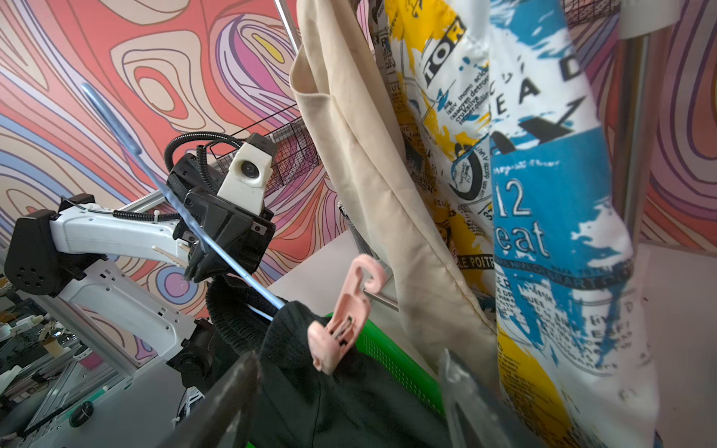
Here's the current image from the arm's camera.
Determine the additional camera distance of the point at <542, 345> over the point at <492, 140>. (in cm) ~2.7 cm
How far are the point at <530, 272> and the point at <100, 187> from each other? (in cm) ~84.8 cm
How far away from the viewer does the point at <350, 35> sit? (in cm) ~17.7 cm
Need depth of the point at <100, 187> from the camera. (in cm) ~60.8 cm
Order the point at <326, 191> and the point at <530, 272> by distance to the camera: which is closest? the point at <530, 272>
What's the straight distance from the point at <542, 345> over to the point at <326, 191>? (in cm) ~80.7 cm
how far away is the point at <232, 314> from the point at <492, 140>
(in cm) ~28.2 cm
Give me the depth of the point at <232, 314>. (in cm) ~27.6 cm
